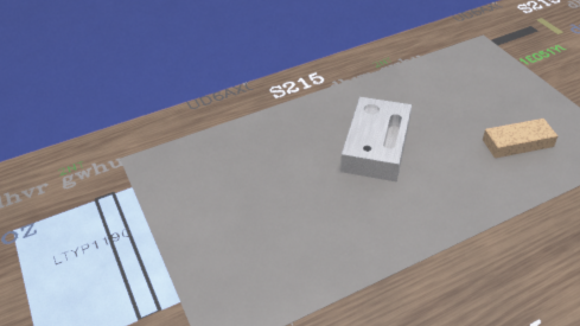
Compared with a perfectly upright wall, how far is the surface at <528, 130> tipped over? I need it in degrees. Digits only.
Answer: 90
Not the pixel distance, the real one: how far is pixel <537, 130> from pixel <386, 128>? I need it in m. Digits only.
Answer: 0.14
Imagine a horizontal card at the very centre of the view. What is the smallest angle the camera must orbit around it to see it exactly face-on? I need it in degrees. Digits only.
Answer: 45
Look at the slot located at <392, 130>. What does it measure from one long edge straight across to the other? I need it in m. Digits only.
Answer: 0.01
